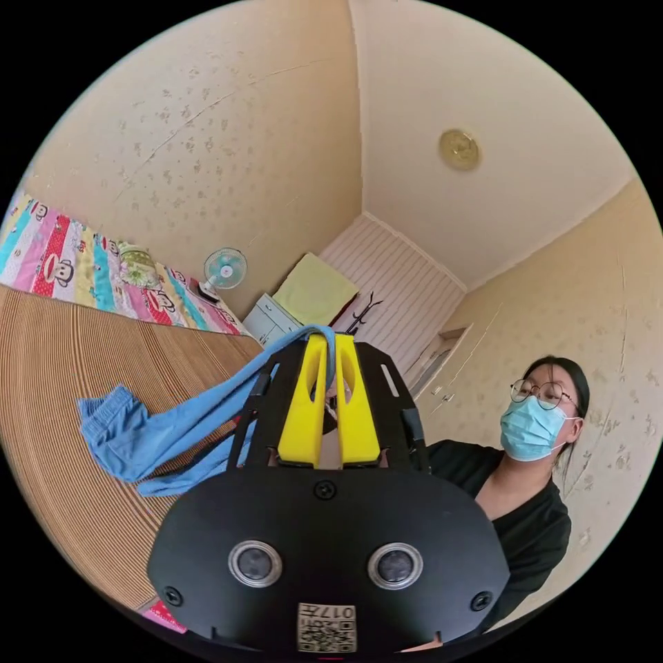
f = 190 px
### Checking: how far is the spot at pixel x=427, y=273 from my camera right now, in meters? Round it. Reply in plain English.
The range from the camera to the spot at pixel x=427, y=273 is 2.87 m.

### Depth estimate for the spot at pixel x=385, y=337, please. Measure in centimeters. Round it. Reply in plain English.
In this image, the depth of the spot at pixel x=385, y=337 is roughly 282 cm.

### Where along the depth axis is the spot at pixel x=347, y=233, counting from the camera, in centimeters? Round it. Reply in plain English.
The spot at pixel x=347, y=233 is at a depth of 303 cm.

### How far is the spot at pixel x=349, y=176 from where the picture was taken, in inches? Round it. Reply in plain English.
In this image, the depth of the spot at pixel x=349, y=176 is roughly 84 in.

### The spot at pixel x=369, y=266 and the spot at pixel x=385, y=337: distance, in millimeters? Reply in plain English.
A string stretched from the spot at pixel x=369, y=266 to the spot at pixel x=385, y=337 would measure 1153 mm.

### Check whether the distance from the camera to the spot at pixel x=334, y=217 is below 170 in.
Yes.

